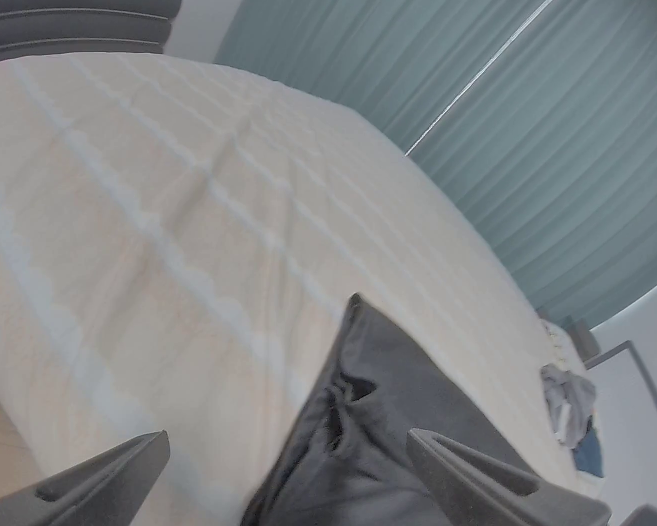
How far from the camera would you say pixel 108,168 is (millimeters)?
144 millimeters.
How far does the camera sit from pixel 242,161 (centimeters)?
25.6 centimeters.
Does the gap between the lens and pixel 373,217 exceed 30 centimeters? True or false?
True.
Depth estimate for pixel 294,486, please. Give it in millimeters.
98 millimeters.
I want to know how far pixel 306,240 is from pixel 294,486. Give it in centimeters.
19.1 centimeters.
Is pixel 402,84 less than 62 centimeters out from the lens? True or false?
False.
